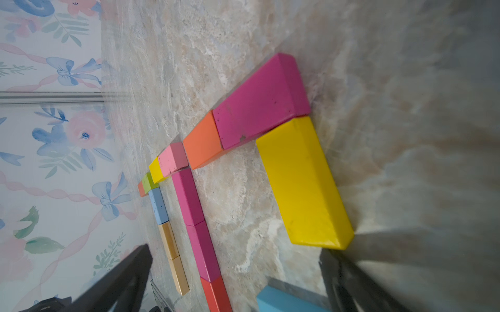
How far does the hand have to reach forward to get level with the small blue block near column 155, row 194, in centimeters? 19.1 cm
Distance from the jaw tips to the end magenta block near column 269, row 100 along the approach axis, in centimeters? 2.9 cm
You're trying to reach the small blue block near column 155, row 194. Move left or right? Left
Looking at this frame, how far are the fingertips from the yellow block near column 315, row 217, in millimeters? 44 mm
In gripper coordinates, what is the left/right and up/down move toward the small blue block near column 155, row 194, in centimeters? Left 15.3 cm and down 11.1 cm
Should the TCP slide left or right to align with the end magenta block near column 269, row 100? Right
